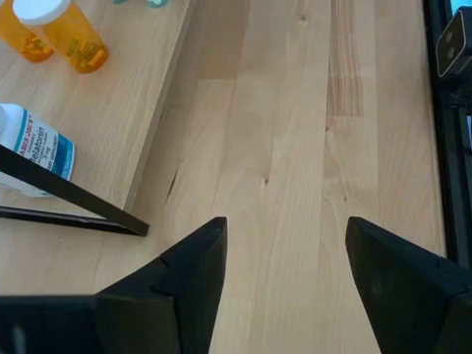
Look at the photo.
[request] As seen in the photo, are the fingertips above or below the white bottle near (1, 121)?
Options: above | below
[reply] below
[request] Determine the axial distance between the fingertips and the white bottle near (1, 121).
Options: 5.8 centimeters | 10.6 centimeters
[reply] 10.6 centimeters
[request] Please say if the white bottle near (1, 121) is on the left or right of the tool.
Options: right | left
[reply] left
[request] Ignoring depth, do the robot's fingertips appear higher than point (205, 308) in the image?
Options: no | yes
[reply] yes
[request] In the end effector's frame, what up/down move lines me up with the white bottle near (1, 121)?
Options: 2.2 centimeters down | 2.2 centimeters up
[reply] 2.2 centimeters up
